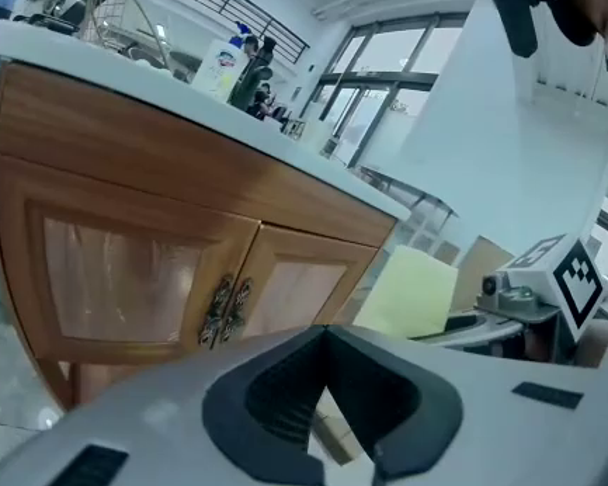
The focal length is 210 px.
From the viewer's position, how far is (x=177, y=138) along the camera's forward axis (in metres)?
0.153

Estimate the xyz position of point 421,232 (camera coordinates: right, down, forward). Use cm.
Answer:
(122.8, -9.5, 202.3)

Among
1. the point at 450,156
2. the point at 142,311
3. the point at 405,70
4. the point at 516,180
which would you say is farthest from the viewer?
the point at 405,70

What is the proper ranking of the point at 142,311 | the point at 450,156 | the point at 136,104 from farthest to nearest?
the point at 450,156 → the point at 142,311 → the point at 136,104

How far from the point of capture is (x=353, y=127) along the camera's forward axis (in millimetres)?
3677

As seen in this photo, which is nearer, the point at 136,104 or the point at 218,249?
the point at 136,104

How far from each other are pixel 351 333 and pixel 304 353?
0.080ft

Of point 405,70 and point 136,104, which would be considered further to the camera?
point 405,70

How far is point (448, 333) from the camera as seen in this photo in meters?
0.137

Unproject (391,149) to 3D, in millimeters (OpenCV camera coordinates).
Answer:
(1386, -1487, 3024)

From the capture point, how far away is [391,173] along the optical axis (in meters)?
2.637

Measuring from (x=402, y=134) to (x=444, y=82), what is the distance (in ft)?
3.323

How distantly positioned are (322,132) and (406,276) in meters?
0.508

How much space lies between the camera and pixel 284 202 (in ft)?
0.807

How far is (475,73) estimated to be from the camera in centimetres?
174.5

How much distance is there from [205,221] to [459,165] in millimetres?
2700

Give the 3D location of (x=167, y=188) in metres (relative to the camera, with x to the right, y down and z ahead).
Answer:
(-0.125, -0.047, 0.173)

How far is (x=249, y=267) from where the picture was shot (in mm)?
276

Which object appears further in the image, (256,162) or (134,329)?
(134,329)

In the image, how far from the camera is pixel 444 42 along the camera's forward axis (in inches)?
89.98

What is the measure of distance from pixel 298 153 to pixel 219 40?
386 mm

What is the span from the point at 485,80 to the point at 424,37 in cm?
203.0

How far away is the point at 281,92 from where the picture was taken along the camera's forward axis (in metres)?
4.964
